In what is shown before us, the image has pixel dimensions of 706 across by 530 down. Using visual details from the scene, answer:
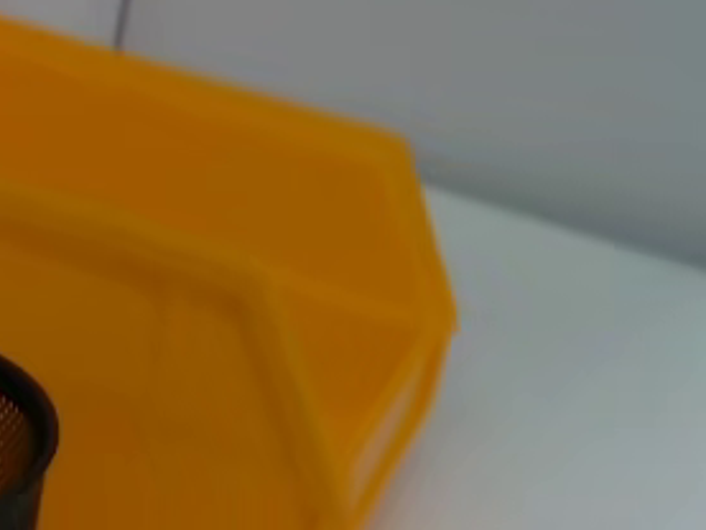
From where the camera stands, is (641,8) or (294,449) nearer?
(294,449)

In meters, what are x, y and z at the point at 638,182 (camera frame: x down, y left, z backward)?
(-0.045, -0.155, -0.838)

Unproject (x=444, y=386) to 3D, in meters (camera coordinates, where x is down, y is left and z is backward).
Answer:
(0.048, -0.037, -0.625)

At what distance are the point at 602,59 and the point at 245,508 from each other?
1.465 ft

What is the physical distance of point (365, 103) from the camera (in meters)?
0.86

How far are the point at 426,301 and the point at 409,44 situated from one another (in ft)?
1.10

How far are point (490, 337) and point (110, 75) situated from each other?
0.22 meters

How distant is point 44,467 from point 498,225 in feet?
1.61

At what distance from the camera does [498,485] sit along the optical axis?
1.854 feet

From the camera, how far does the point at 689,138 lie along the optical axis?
82.2 cm

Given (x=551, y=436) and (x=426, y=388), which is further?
(x=551, y=436)

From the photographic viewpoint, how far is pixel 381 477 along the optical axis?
491 mm

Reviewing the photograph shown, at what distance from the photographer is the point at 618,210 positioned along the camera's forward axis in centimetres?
84.7

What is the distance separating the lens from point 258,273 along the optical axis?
1.331 ft

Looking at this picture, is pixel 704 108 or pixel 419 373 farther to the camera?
pixel 704 108

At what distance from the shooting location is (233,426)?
1.414 ft

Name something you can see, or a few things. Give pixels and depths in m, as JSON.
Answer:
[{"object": "yellow trash can", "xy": [72, 284], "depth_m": 0.429}]

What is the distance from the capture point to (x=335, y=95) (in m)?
0.86
